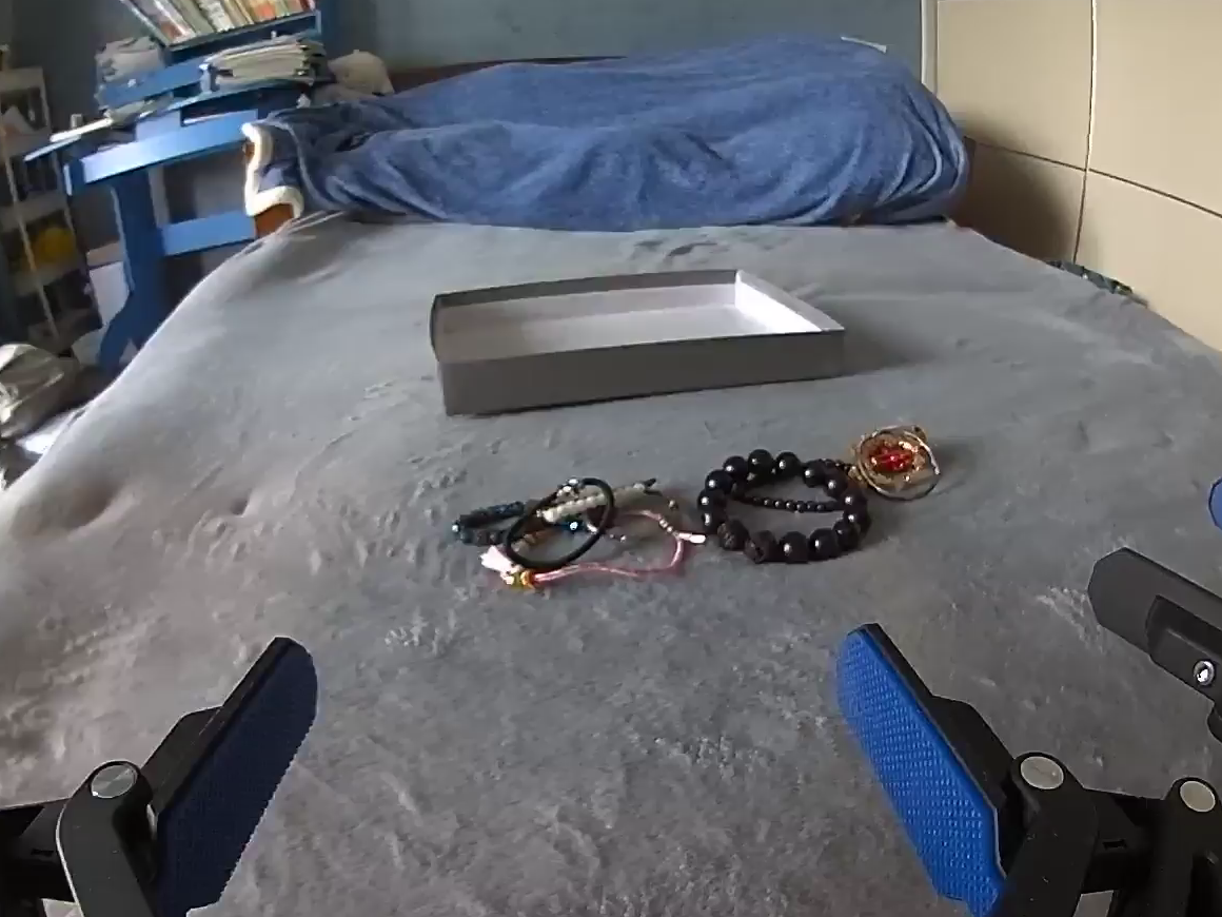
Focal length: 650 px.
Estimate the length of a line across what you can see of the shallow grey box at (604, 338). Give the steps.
Actual span ≈ 31.9 cm
Opposite edges: (433, 358), (826, 314)
Span in the image = √((826 − 433)² + (358 − 314)²) = 395 px
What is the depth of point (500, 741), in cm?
20.1
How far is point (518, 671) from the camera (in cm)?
23.0
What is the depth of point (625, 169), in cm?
108.7
